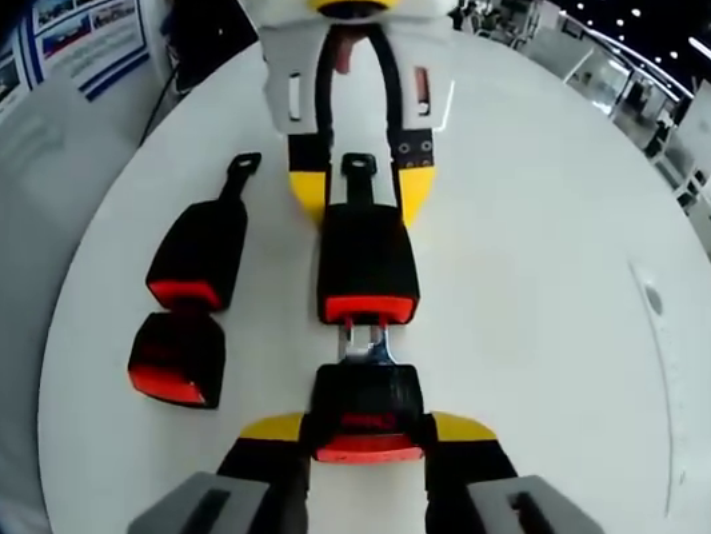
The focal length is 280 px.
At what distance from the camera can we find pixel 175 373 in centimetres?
10.6

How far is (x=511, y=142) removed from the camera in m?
0.29

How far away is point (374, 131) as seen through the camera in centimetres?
26.6

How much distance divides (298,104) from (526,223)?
7.77 inches

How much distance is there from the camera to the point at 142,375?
10.4 centimetres

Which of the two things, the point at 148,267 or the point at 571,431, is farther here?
the point at 148,267

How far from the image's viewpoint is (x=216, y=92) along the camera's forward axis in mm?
345

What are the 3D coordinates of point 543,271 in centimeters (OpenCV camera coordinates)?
(14.3, 0.1, 18.2)

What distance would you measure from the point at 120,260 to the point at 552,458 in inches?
13.31

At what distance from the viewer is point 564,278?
0.18 metres

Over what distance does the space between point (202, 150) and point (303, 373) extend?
24.9cm

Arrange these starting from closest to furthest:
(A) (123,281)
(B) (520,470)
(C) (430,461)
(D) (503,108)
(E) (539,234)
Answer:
(C) (430,461), (B) (520,470), (A) (123,281), (E) (539,234), (D) (503,108)

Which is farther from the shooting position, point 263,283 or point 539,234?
point 539,234

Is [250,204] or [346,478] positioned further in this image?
[250,204]

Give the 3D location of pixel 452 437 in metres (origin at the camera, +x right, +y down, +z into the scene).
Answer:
(0.033, 0.057, 0.079)

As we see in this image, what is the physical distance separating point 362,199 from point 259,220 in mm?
74

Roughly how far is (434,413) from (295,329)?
8.6cm

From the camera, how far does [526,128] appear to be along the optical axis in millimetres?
324

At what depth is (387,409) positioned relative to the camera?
0.11 m

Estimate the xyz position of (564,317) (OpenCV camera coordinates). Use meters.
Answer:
(0.152, 0.033, 0.162)

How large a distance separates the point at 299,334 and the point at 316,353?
1.4 centimetres

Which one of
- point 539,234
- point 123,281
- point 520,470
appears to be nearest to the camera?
point 520,470

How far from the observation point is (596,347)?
149 millimetres
